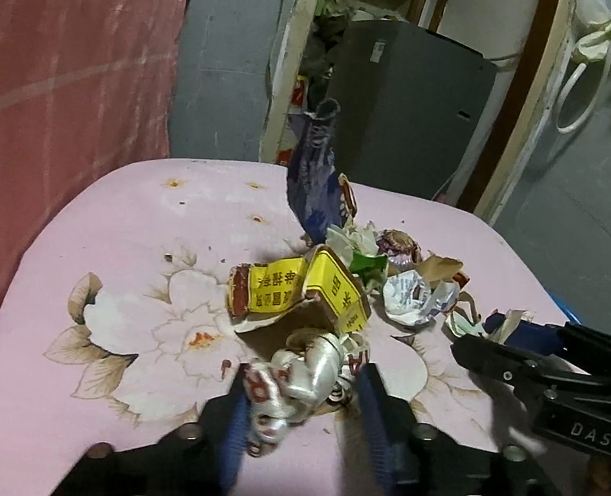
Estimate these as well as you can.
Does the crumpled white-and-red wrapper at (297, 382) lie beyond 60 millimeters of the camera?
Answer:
Yes
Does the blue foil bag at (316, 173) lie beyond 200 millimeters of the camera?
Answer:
No
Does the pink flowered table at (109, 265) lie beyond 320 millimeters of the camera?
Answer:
No
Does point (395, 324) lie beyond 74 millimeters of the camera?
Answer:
Yes
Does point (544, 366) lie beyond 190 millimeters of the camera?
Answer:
No
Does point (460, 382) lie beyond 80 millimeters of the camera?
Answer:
Yes
